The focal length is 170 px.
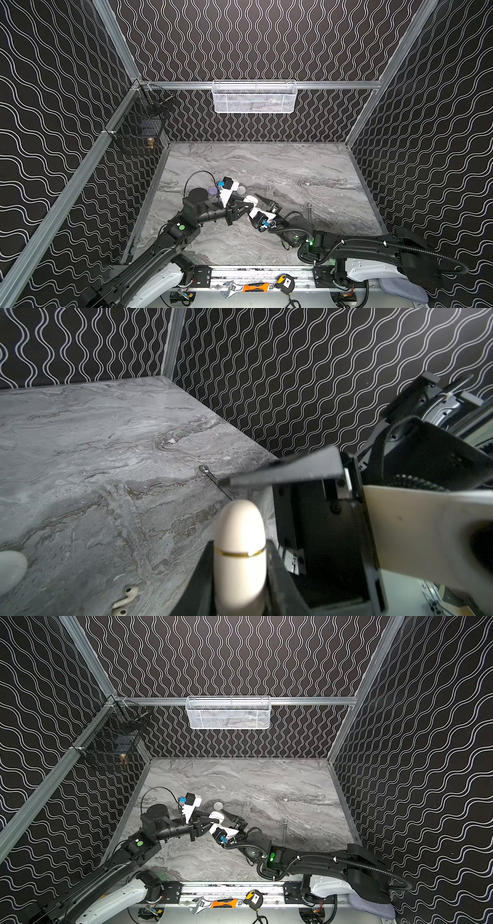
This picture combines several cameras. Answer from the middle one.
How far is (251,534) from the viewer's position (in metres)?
0.07

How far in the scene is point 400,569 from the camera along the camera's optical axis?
0.331 ft

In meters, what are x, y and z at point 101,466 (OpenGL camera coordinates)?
(-0.300, -0.030, -0.367)

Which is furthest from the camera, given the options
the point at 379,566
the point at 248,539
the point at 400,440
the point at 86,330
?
the point at 86,330

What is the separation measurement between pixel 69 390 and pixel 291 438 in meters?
0.74

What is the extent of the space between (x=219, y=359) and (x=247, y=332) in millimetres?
150

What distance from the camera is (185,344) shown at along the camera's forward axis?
0.77 meters

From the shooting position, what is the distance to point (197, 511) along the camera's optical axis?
1.302 ft

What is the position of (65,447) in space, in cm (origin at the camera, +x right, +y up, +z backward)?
(-37.2, 0.9, -36.0)

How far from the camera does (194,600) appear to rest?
0.06 meters

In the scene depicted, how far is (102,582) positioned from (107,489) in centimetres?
15.7

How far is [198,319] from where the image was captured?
70.4 cm

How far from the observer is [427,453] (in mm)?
139

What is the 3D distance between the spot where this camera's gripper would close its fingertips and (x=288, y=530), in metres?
0.06

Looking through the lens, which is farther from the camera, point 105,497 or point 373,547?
point 105,497

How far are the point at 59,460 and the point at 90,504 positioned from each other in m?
0.12

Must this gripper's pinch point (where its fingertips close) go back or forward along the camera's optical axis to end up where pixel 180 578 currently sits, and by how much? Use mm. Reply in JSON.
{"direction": "forward", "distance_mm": 202}

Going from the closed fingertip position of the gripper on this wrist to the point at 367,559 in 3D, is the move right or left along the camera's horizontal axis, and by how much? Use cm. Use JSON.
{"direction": "right", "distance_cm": 7.7}

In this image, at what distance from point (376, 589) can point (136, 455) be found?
476 millimetres

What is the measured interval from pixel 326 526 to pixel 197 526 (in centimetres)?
31.4

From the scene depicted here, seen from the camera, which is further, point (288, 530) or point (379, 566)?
point (288, 530)

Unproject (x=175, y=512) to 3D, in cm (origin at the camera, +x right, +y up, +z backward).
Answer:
(-14.4, -12.1, -37.3)

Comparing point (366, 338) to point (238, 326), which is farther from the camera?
point (238, 326)

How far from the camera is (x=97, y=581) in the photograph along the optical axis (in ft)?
0.82

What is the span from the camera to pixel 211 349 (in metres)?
0.73

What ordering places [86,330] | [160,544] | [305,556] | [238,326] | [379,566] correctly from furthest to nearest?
1. [238,326]
2. [86,330]
3. [160,544]
4. [305,556]
5. [379,566]

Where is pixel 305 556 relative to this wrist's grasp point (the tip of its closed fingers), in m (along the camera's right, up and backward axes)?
(0.050, -0.025, -0.041)
